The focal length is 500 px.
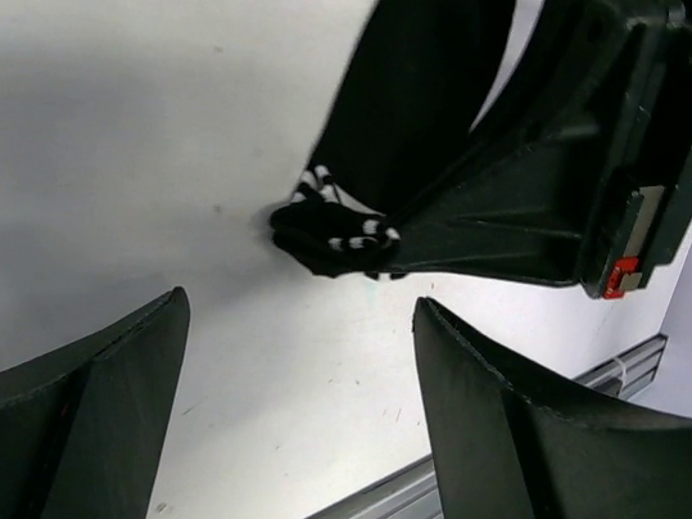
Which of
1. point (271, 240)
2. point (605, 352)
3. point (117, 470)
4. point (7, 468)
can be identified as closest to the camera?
point (7, 468)

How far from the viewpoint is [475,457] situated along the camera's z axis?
93 mm

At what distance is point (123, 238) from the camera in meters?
0.148

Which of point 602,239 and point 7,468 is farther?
point 602,239

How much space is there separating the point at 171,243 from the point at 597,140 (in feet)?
0.458

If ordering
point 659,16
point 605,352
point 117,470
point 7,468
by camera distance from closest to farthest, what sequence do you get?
point 7,468 < point 117,470 < point 659,16 < point 605,352

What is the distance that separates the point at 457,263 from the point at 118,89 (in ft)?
0.438

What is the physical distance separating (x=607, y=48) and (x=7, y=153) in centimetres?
16.2

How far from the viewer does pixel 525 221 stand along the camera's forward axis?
0.186 meters

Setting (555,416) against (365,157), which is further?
(365,157)

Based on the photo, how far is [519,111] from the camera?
176 mm

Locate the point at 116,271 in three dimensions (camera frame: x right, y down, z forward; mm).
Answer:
(-70, 4, 150)

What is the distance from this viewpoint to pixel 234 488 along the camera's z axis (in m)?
0.218

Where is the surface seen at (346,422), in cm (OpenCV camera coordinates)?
(0.0, 8.3, 26.0)

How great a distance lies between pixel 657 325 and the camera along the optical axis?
0.673 metres

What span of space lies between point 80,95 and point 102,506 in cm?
9.9

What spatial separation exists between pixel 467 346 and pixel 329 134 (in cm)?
11.2

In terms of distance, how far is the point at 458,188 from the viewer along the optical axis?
18.0 centimetres

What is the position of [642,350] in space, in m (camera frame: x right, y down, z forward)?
(0.372, 0.114, 0.649)

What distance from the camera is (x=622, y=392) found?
629 millimetres

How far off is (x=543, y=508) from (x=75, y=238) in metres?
0.131

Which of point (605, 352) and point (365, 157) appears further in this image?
point (605, 352)

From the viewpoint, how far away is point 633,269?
0.179 meters
